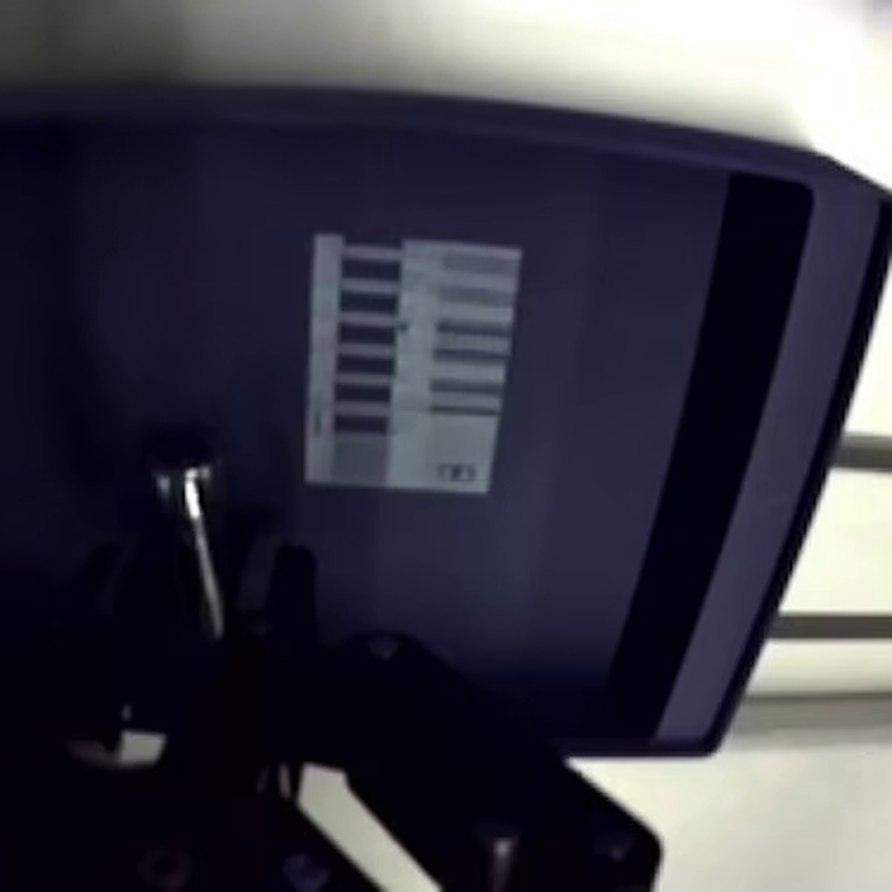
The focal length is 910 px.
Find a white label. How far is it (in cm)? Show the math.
Location: (416, 297)
Endpoints: (308, 358), (505, 370)
Size in the image = sqrt((505 - 308)^2 + (370 - 358)^2) = 197 px
Physical size ≈ 3.6 cm
Depth = focal length * physical size / size in the image = 910 * 3.6 / 197 = 16.6 cm
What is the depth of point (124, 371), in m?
0.17
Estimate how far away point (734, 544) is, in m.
0.16
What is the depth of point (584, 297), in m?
0.16
